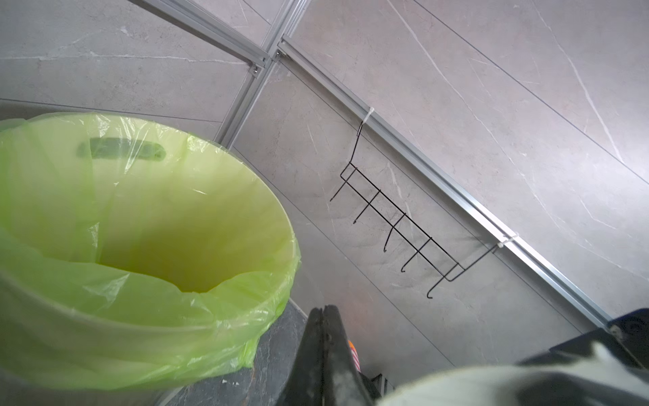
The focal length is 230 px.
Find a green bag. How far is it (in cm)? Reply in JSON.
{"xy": [149, 252], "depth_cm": 34.5}
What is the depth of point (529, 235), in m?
0.470
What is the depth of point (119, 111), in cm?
37.9
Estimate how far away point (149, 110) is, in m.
0.421
